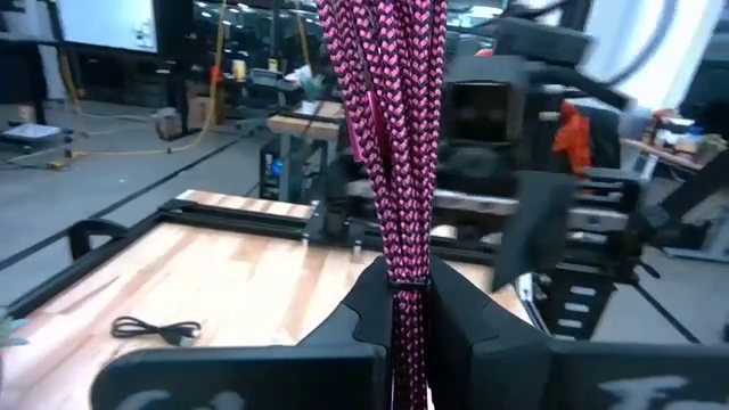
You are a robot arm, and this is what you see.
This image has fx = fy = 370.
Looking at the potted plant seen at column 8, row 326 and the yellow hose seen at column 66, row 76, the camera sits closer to the potted plant.
